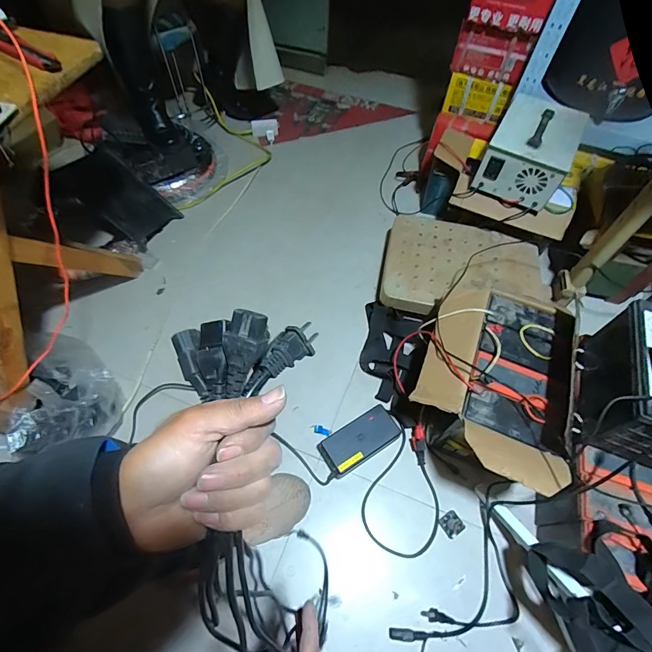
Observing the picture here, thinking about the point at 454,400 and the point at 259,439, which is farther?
the point at 454,400

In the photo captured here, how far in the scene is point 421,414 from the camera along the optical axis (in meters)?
0.84

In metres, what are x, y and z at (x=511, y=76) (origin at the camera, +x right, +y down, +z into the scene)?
(0.503, -0.677, 1.015)

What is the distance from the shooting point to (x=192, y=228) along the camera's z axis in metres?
1.16

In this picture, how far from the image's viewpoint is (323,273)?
1077mm

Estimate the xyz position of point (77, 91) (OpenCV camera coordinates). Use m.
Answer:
(-0.833, -0.786, 1.253)

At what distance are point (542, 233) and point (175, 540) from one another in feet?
3.52

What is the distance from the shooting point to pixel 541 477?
581 millimetres

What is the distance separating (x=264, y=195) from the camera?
1.24m

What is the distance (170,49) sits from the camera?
1159 mm

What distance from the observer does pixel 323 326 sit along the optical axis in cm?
99.3

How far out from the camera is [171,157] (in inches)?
43.85

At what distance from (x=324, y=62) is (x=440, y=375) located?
4.996 feet

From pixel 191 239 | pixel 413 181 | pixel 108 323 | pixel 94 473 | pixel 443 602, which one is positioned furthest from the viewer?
pixel 413 181

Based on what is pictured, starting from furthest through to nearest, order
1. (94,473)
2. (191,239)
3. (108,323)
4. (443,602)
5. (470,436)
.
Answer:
(191,239)
(108,323)
(443,602)
(470,436)
(94,473)

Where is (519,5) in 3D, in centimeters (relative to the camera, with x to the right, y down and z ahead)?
(46.7, -77.4, 90.3)

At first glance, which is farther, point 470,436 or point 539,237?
point 539,237

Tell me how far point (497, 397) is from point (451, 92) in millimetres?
942

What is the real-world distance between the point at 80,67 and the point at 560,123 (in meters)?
1.01

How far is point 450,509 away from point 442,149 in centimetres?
92.4

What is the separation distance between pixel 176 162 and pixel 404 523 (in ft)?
3.76

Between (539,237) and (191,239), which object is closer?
(539,237)

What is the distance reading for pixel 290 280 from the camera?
1.07 m
